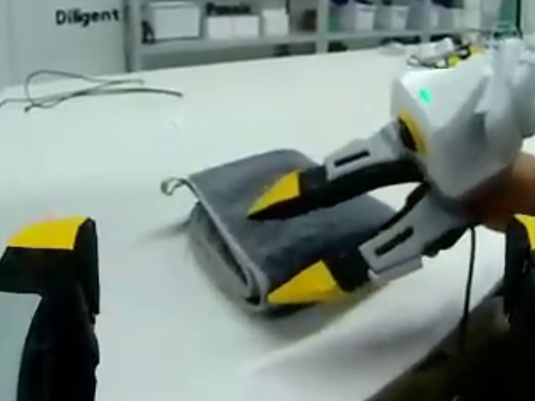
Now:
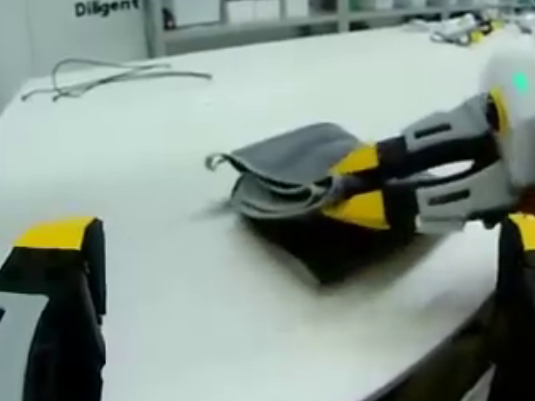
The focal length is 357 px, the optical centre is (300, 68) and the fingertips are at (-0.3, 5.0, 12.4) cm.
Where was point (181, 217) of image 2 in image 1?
[137, 240]
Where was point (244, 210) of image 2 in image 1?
[197, 237]
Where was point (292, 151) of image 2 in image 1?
[249, 179]
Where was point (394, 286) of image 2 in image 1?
[354, 316]
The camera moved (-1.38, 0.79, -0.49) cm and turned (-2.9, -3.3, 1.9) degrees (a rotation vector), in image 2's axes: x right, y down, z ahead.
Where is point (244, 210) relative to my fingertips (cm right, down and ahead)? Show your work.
Same point in image 1: (197, 237)
Lens distortion: too large to triangulate
Depth by eye ≈ 31.1 cm
Right of the camera ≈ -5.3 cm
Down from the camera ≈ 13.2 cm
From the fingertips = (right, down, depth) - fingertips = (-5.3, 13.2, 31.1) - (-0.3, 5.0, 12.4) = (-5.0, 8.2, 18.7) cm
Would the fingertips close on that exact spot? no
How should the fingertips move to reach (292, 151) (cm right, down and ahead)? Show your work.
Same point in image 1: (249, 179)
Lens distortion: too large to triangulate
Depth by eye ≈ 37.3 cm
Right of the camera ≈ -0.8 cm
Down from the camera ≈ 8.9 cm
From the fingertips = (right, down, depth) - fingertips = (-0.8, 8.9, 37.3) - (-0.3, 5.0, 12.4) = (-0.5, 3.9, 24.9) cm
Would the fingertips close on that exact spot? no
